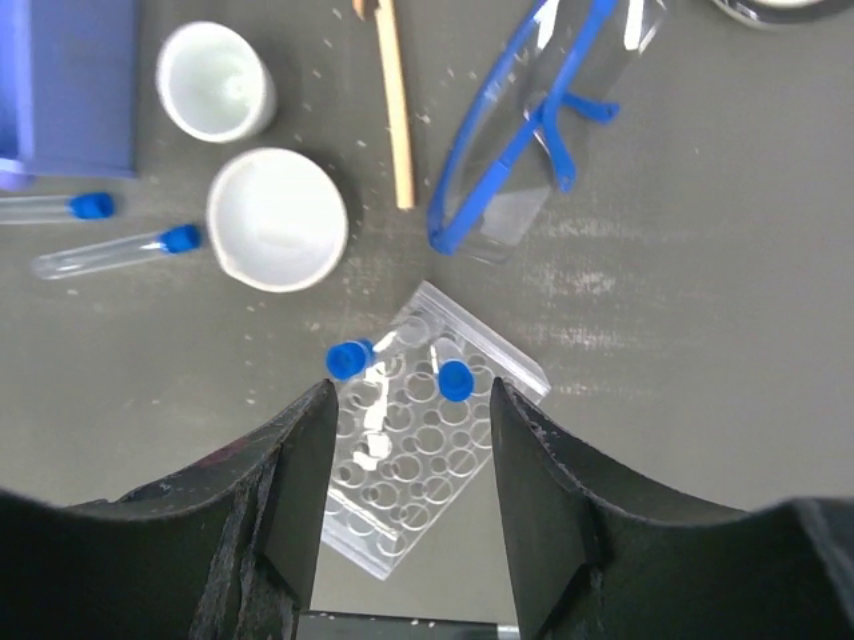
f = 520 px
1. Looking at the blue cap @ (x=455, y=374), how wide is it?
0.012 m
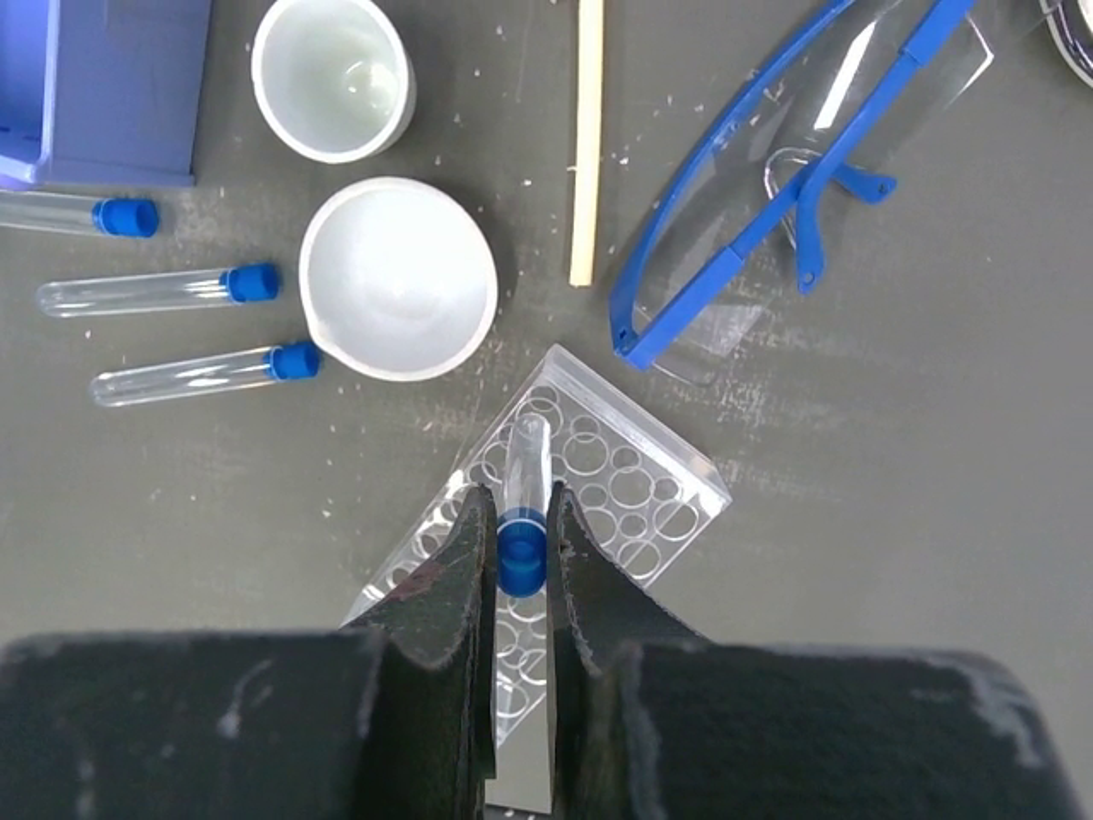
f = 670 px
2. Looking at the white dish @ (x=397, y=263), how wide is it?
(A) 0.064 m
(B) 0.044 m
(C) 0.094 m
A
